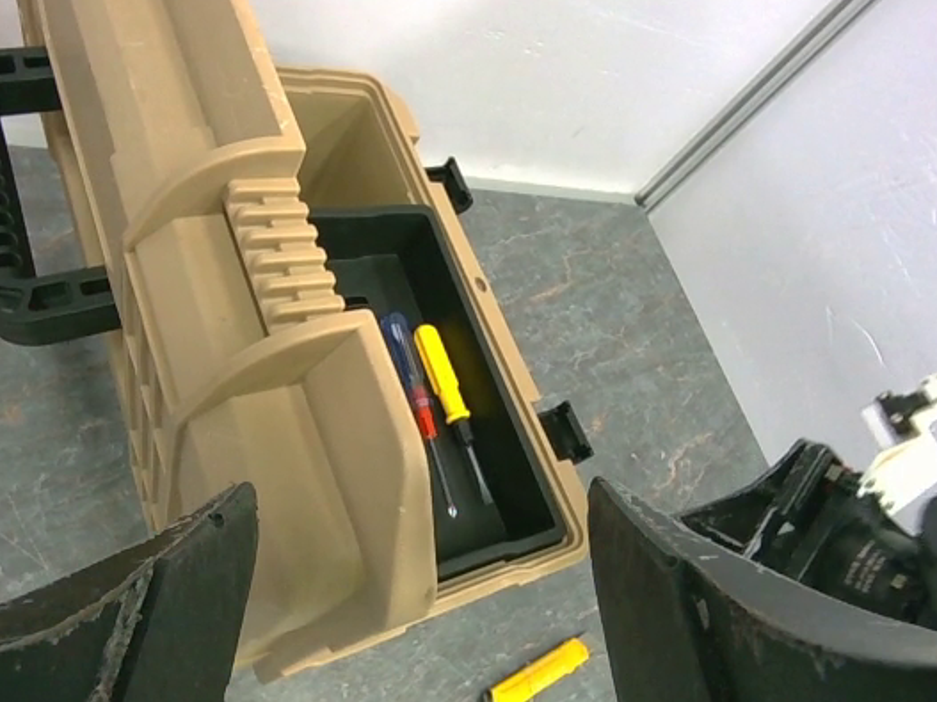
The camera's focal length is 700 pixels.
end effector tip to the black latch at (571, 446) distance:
415 mm
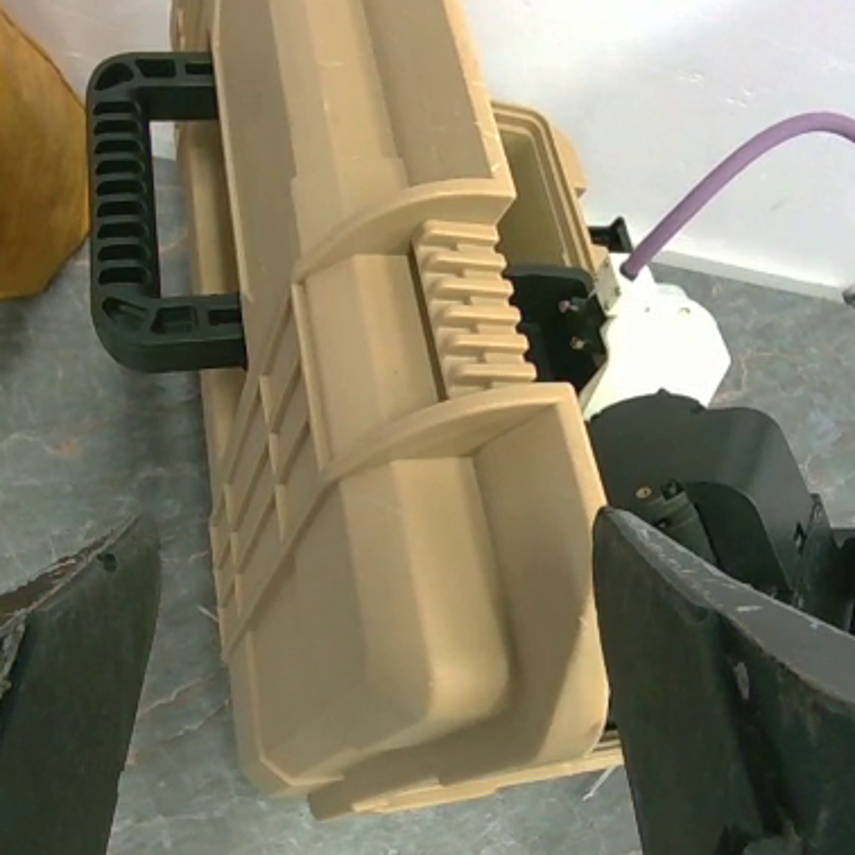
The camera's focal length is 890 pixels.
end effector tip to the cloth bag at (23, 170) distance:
424 mm
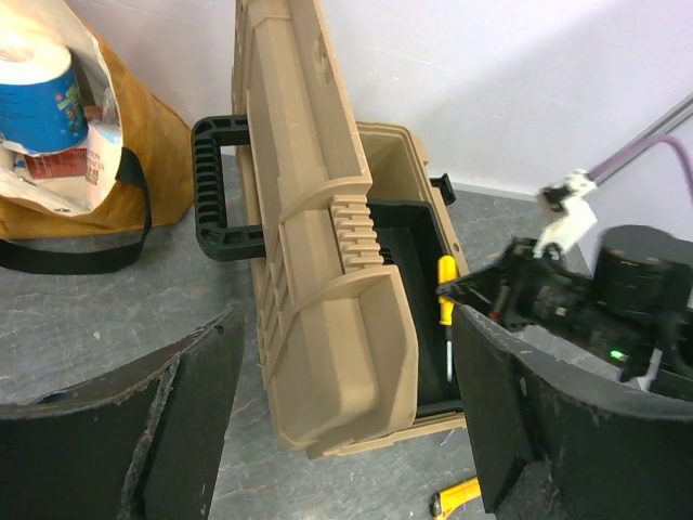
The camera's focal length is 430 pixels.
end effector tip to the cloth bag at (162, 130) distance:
443 mm
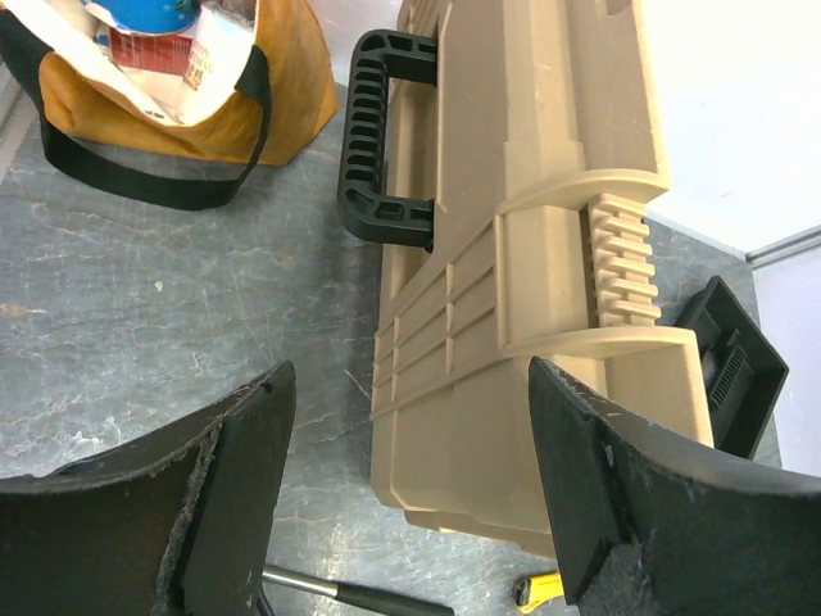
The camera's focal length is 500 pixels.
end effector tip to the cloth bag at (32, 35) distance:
345 mm
